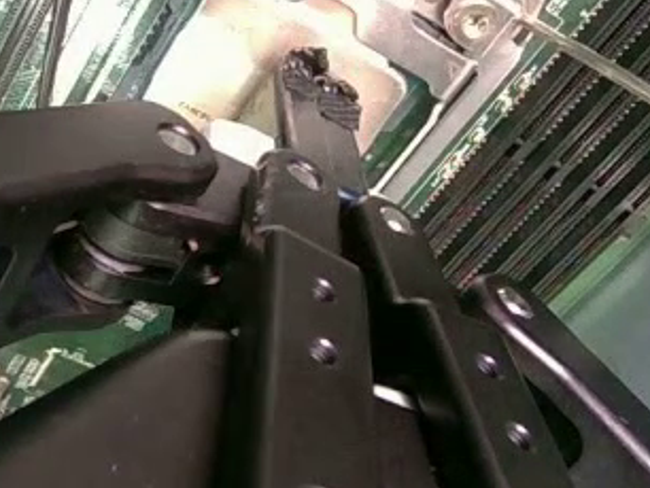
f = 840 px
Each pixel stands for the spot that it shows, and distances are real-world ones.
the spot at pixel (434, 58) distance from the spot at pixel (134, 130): 2.6 inches
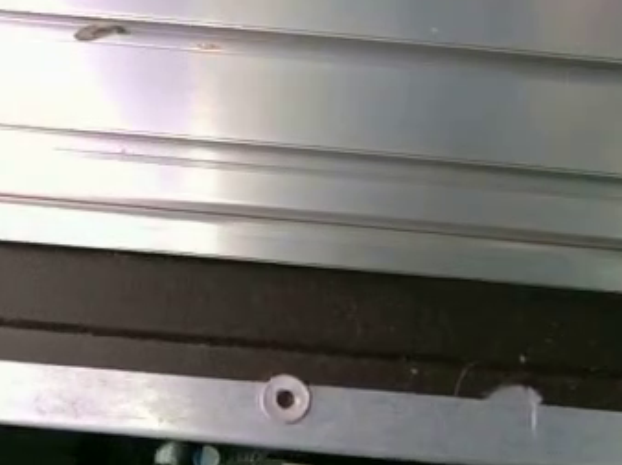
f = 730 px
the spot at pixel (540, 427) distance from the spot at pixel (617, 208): 7.7 inches
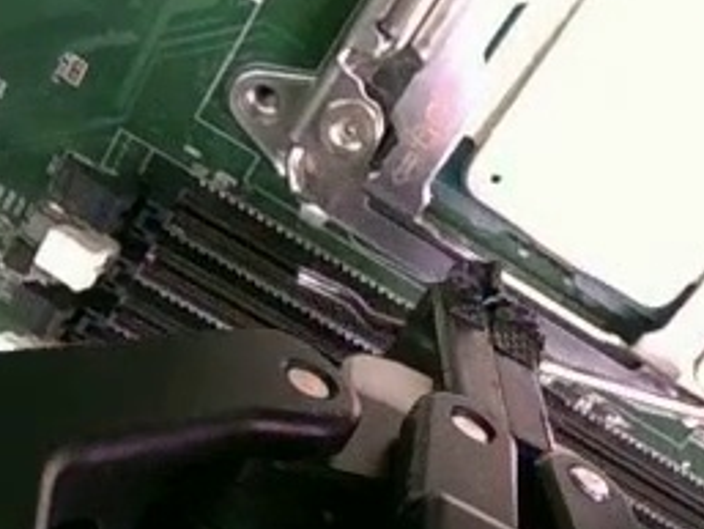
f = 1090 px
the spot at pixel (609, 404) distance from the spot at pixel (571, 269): 1.1 inches
